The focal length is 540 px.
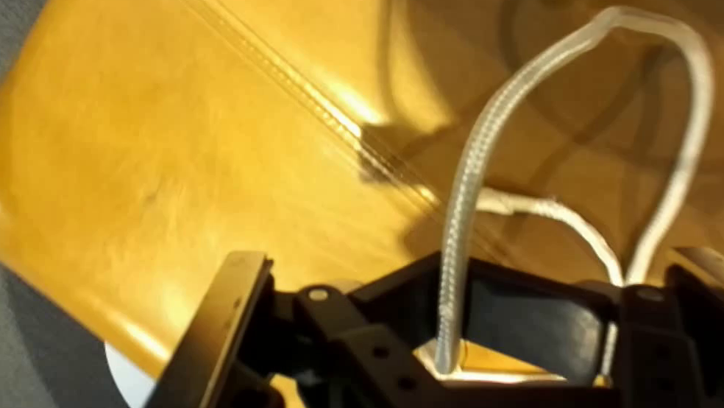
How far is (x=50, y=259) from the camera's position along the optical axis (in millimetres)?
341

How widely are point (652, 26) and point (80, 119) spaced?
30.0cm

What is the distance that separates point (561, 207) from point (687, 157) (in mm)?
55

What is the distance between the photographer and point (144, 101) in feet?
0.996

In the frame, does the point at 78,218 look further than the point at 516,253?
Yes

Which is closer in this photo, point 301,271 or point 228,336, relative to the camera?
point 228,336

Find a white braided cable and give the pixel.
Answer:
(485,133)

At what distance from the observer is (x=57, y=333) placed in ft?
4.667

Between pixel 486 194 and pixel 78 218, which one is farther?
pixel 78 218

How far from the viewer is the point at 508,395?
94 millimetres

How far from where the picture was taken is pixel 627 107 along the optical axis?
23.8 centimetres

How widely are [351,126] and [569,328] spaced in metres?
0.192

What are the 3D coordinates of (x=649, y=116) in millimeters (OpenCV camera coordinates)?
(124, -38, 237)

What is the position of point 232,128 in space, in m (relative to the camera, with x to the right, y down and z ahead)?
(-0.072, -0.042, 0.296)

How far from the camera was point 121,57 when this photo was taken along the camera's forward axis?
300 millimetres

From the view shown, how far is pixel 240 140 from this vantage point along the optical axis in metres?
0.296

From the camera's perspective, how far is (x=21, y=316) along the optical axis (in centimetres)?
143.5

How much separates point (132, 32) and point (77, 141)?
0.076 meters
